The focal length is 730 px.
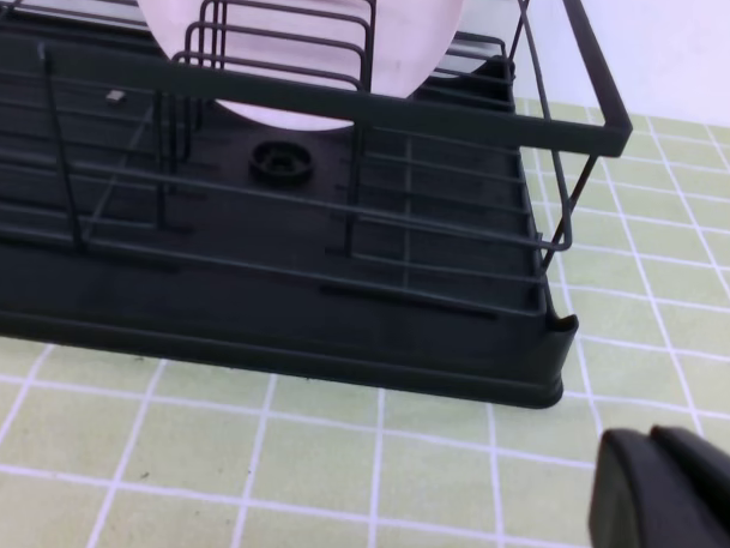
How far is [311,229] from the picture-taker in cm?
39.5

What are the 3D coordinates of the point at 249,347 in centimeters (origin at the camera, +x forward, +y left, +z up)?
(32.7, 5.2, -3.3)

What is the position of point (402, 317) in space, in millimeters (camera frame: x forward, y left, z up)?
(354, -18, -21)

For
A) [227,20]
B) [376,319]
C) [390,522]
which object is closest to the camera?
[390,522]

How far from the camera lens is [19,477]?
27.0cm

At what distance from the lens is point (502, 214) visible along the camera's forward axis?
1.416 feet

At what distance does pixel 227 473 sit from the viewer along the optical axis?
0.939 feet

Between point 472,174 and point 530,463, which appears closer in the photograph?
point 530,463

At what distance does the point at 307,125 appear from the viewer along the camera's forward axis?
18.60 inches

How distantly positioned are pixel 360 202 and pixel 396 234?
0.036m

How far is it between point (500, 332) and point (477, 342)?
14 millimetres

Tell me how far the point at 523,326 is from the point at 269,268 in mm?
126

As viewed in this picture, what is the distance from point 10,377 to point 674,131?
0.521m

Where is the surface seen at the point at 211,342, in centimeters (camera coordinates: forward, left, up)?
(32.6, 6.9, -3.1)

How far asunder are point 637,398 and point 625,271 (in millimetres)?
105

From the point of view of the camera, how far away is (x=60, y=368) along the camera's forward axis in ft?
1.025

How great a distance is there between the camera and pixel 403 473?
0.300 meters

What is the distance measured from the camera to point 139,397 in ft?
1.010

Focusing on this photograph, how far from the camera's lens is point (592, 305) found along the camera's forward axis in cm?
40.8

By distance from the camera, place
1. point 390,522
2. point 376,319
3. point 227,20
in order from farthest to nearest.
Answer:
point 227,20 > point 376,319 > point 390,522

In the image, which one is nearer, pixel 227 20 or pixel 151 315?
pixel 151 315

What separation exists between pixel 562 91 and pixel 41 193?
41.7 centimetres

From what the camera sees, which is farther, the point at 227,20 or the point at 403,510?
the point at 227,20
